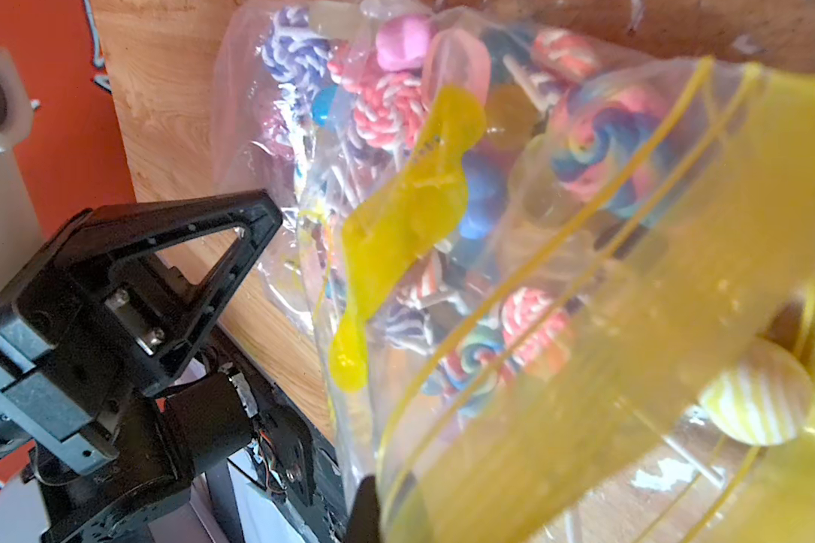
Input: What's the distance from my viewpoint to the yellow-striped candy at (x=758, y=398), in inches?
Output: Roughly 4.0 in.
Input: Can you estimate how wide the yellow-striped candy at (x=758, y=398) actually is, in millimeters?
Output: About 20 mm.
